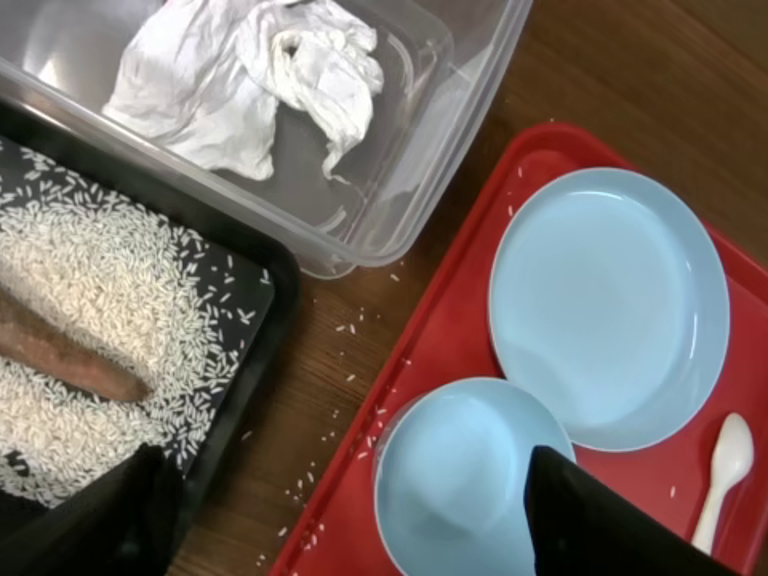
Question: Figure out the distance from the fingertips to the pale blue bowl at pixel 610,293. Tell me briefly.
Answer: Roughly 0.318m.

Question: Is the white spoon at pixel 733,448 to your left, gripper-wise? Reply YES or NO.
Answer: NO

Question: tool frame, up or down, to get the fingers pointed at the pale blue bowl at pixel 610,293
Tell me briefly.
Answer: The gripper should go down.

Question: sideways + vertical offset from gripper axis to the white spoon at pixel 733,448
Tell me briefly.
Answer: Go 0.270m right and 0.190m down.

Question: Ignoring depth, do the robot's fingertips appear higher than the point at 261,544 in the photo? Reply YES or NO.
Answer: YES.

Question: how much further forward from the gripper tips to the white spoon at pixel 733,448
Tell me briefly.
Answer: Still 0.208m.

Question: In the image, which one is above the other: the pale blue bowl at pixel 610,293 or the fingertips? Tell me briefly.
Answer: The pale blue bowl at pixel 610,293 appears above the fingertips in the image.

